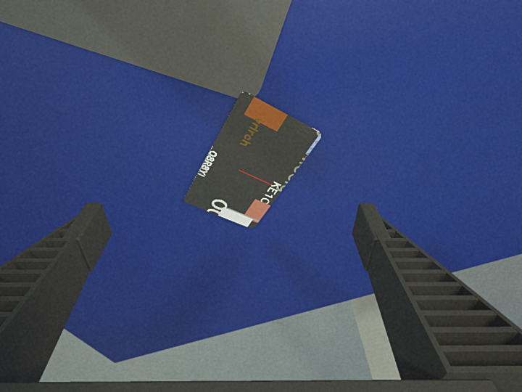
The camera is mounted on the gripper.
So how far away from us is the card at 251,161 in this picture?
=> I'd say 0.203 m.
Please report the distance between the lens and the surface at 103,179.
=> About 0.210 m.
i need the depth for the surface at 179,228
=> Looks like 0.237 m.
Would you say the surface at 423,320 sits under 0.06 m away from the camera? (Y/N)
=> N
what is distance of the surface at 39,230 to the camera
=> Looks like 0.235 m.
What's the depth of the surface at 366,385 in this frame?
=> Depth: 0.075 m.
